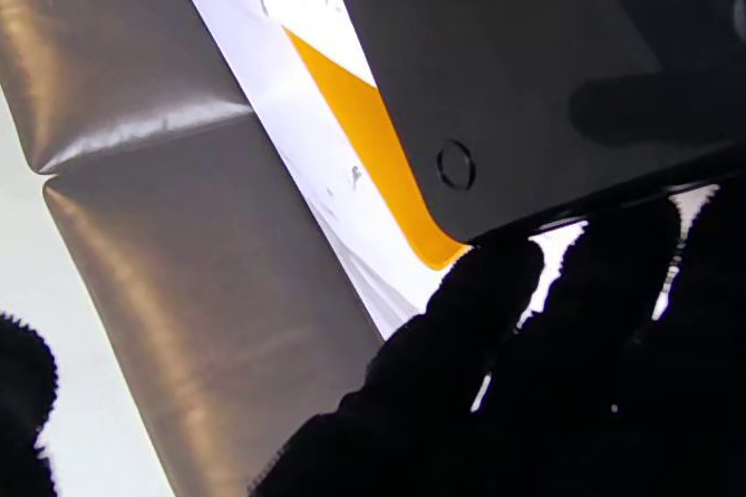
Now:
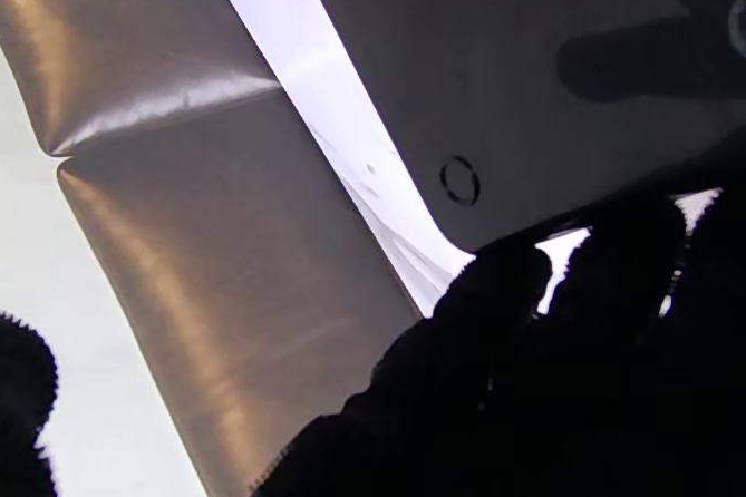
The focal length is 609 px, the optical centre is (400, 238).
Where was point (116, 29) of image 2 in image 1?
[102, 56]
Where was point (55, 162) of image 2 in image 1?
[41, 179]
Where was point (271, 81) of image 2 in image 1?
[245, 107]
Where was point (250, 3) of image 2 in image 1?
[227, 36]
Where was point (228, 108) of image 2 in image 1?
[203, 131]
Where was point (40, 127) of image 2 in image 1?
[29, 146]
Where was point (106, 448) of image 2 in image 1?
[80, 441]
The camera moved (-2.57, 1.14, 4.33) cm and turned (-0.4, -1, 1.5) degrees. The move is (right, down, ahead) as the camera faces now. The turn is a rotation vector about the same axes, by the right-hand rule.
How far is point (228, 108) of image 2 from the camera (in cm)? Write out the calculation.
In image 1: (203, 131)
Lens distortion: small
Corrected for the turn = (203, 131) rotated by (0.4, 1, -1.5) degrees = (212, 132)
Shift in y = 132 − 108 = 24 px
Pixels from centre = 132 − 238 = -106 px
Depth = (focal length × move down − pixels from centre × move ahead) ÷ shift = (609 × 1.14 − (-106) × 4.33) ÷ 24 = (694.26 − (-458.98)) ÷ 24 = 1153.24 ÷ 24 = 48.1 cm
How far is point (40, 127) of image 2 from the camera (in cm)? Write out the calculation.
In image 1: (29, 146)
Lens distortion: small
Corrected for the turn = (29, 146) rotated by (0.4, 1, -1.5) degrees = (41, 152)
Shift in y = 152 − 127 = 25 px
Pixels from centre = 152 − 238 = -86 px
Depth = (focal length × move down − pixels from centre × move ahead) ÷ shift = (609 × 1.14 − (-86) × 4.33) ÷ 25 = (694.26 − (-372.38)) ÷ 25 = 1066.64 ÷ 25 = 42.7 cm
